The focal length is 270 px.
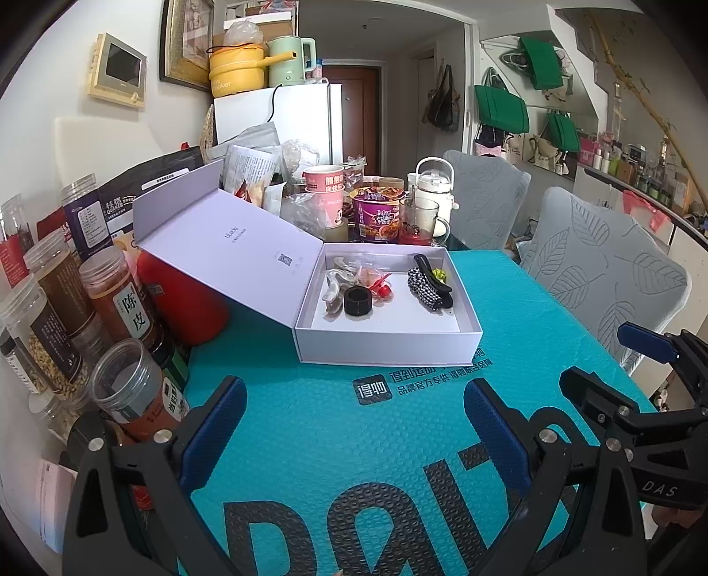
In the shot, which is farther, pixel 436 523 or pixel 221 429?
pixel 436 523

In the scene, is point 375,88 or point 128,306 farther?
point 375,88

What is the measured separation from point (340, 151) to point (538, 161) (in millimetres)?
1952

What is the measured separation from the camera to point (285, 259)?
0.376m

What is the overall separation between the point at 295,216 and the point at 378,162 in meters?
3.823

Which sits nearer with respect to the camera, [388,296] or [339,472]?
[339,472]

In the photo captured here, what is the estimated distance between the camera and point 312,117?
885 millimetres

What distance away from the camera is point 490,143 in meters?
1.565

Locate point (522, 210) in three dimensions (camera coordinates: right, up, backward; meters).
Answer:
(1.454, 0.756, -1.898)

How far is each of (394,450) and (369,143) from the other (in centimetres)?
413.9

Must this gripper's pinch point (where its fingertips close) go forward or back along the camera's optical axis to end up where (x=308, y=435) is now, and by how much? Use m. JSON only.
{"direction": "forward", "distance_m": 0.123}

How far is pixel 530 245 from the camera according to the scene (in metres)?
0.570

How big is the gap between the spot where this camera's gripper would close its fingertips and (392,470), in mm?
161

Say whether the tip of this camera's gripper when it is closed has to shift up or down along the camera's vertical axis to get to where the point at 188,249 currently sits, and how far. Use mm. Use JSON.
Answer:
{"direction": "up", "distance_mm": 96}

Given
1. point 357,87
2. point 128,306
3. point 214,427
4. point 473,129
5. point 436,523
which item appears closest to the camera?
point 214,427

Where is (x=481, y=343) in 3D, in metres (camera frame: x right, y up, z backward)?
(0.183, -0.062, -0.351)

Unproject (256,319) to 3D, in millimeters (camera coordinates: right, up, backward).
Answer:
(-147, -30, -401)

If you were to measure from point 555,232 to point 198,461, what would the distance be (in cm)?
72.5

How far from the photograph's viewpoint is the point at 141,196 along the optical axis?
0.220 metres

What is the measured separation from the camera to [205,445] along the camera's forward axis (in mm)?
71

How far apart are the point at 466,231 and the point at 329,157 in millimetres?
616

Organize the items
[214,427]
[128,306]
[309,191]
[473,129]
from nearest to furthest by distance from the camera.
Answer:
[214,427], [128,306], [309,191], [473,129]

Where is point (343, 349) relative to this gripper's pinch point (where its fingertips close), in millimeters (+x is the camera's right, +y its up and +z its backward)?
(-10, -24, -184)

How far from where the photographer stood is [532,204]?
1.821m

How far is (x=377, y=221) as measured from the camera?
594 mm

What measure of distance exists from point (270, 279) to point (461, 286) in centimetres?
26.5

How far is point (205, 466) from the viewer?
69 millimetres
